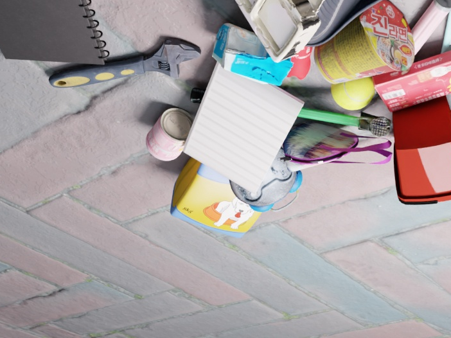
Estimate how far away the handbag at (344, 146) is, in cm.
93.6
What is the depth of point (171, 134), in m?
0.99
